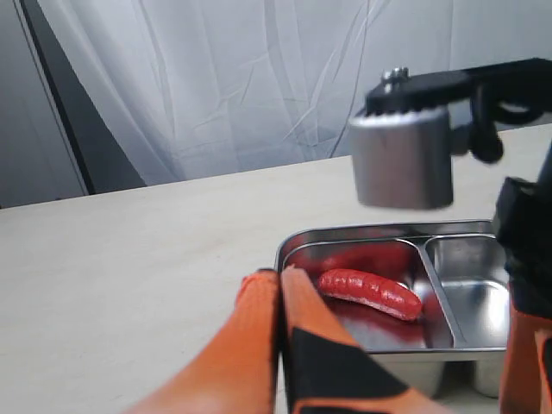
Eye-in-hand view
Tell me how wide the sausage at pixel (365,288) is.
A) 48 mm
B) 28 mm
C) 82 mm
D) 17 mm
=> B
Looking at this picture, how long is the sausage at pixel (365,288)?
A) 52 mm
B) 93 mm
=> B
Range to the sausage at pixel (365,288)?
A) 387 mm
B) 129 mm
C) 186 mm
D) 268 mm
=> A
